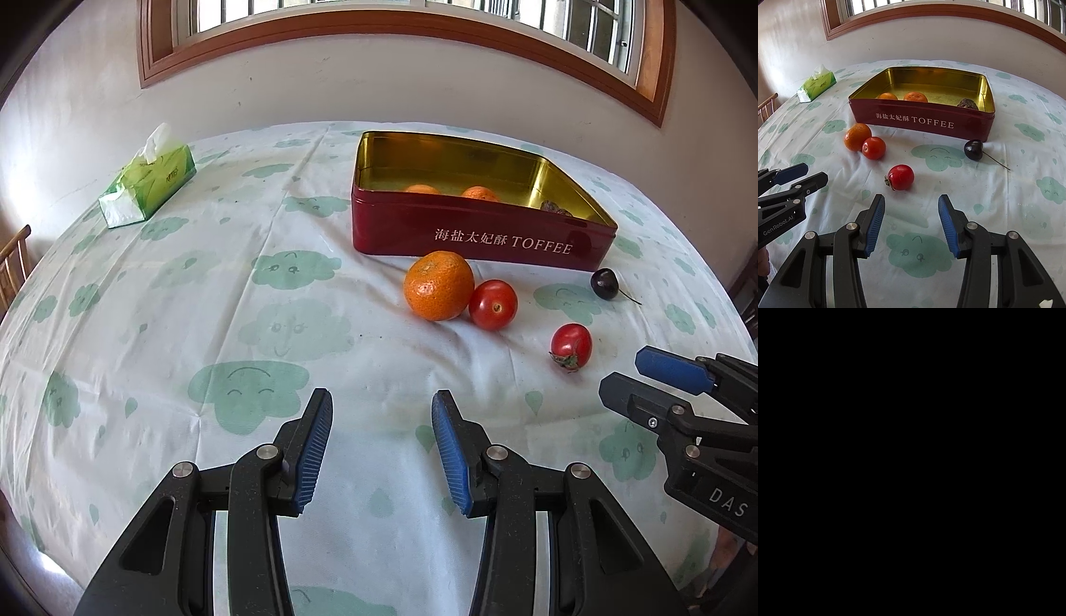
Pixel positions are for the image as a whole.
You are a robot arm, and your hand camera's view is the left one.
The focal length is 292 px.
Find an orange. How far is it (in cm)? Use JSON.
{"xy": [438, 285], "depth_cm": 15.3}
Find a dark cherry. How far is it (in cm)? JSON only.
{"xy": [605, 283], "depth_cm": 19.0}
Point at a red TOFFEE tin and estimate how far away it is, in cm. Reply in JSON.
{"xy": [479, 237], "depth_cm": 20.2}
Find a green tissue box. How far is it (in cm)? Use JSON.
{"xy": [147, 190], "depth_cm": 24.5}
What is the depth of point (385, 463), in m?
0.121
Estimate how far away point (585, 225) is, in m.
0.186
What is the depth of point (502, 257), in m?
0.215
